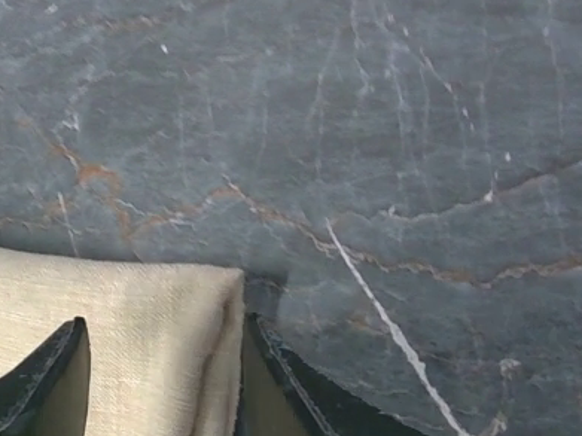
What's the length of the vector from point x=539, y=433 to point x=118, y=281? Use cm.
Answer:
About 10.9 cm.
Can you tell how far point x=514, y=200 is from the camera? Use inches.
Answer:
Around 6.4 in.
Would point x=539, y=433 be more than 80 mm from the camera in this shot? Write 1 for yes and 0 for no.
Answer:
1
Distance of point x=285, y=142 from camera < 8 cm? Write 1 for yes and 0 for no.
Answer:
0
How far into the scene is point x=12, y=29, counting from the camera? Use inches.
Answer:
Its depth is about 8.7 in.
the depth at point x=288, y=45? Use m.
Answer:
Approximately 0.187 m.
